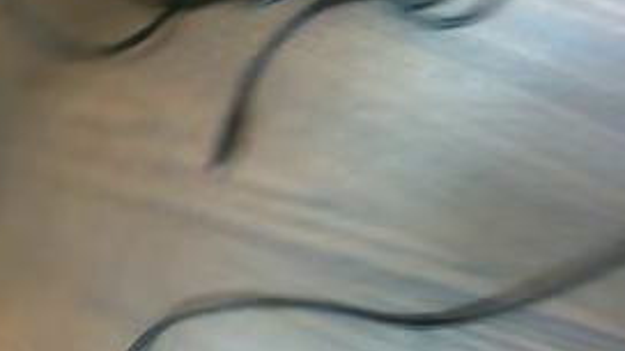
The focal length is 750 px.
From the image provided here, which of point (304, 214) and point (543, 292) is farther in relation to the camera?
point (304, 214)

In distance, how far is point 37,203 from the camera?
423 mm

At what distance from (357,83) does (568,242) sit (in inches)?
4.52

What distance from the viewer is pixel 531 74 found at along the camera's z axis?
33.8cm

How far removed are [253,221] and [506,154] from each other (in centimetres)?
12.4

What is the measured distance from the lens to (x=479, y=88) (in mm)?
345

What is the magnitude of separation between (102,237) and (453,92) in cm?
20.5

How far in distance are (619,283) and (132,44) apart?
10.11 inches

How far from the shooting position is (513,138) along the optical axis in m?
0.344

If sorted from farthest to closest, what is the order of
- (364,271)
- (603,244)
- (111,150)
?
1. (111,150)
2. (364,271)
3. (603,244)

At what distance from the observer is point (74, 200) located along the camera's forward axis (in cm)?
41.5

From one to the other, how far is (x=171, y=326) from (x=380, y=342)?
0.377 ft

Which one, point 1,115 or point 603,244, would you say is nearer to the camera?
point 603,244

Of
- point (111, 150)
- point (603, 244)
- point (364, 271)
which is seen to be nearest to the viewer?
point (603, 244)

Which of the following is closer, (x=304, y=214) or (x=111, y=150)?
(x=304, y=214)

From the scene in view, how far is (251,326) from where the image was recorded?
15.39 inches

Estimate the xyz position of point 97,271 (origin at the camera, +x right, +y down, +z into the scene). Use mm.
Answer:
(-124, 56, 415)

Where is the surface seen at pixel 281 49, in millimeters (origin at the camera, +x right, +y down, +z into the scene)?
(-16, -61, 368)

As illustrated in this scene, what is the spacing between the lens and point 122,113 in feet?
1.308

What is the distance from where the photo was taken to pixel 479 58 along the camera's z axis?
34.4cm

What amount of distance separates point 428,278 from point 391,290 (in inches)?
0.72

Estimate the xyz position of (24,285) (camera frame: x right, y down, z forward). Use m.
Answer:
(-0.176, 0.068, 0.433)

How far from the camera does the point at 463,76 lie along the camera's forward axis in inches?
13.63
